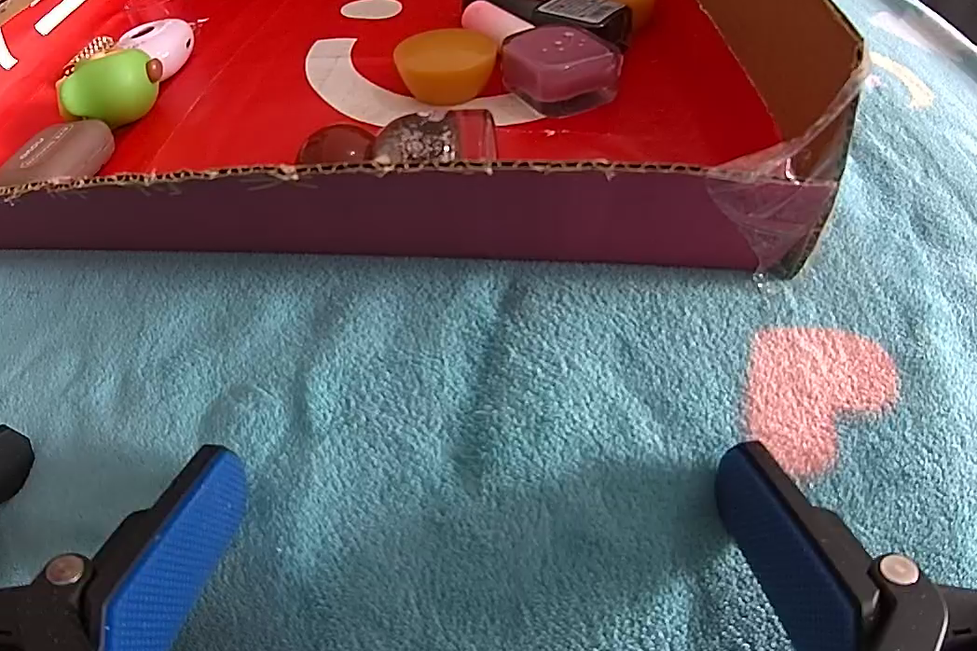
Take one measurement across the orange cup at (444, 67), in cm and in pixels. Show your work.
Physical size ≈ 3.5 cm
Edge pixels: (395, 67), (494, 67)
Apparent size = 494 - 395 = 99 px
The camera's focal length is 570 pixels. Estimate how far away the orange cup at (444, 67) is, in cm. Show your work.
Distance = focal length * physical size / apparent size = 570 * 3.5 / 99 = 20.2 cm
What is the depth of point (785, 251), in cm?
13.2
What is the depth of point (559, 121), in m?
0.190
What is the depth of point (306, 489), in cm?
11.2
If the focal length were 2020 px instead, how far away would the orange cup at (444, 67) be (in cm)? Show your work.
Distance = focal length * physical size / apparent size = 2020 * 3.5 / 99 = 71.4 cm
